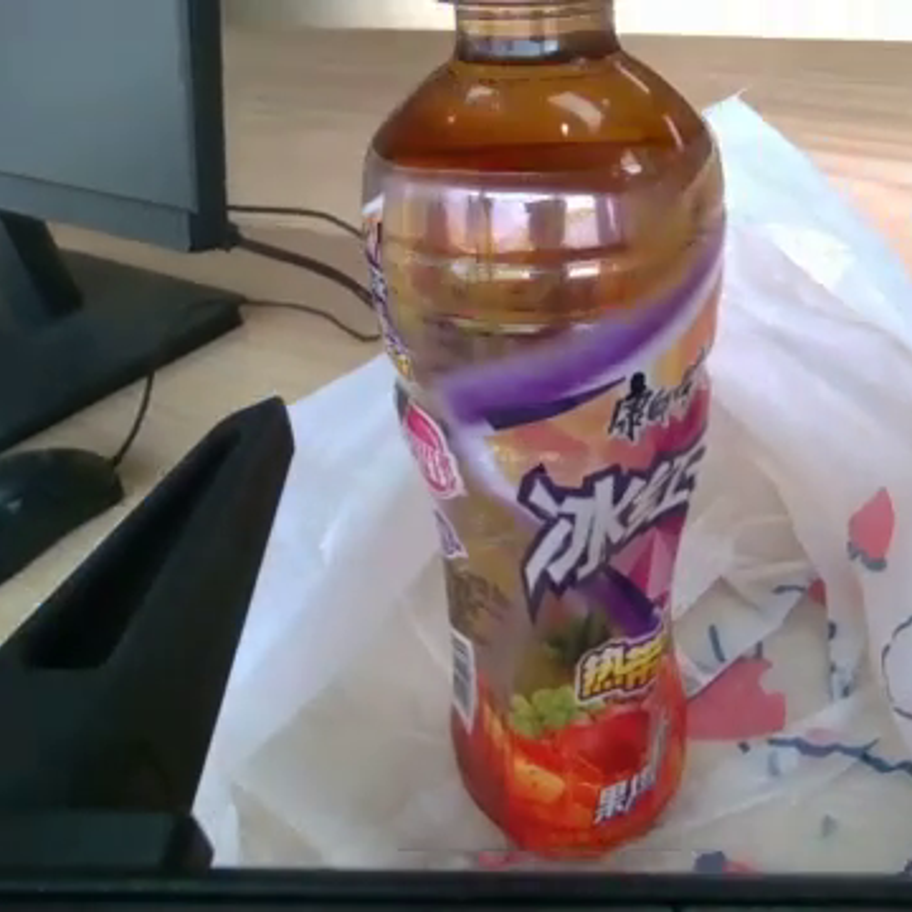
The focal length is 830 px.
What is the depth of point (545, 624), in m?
0.15
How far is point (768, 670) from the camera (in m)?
0.25
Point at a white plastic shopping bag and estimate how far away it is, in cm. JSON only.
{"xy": [872, 763], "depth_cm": 22.3}
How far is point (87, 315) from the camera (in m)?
0.46
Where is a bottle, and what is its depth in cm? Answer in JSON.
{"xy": [545, 173], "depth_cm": 10.6}
